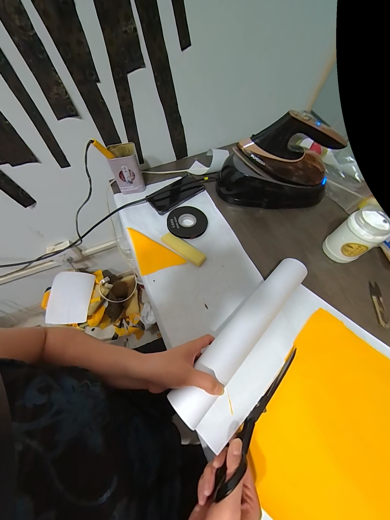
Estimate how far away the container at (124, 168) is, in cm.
54.1
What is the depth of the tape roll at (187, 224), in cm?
51.1
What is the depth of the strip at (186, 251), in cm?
47.5
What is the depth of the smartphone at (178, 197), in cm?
56.2
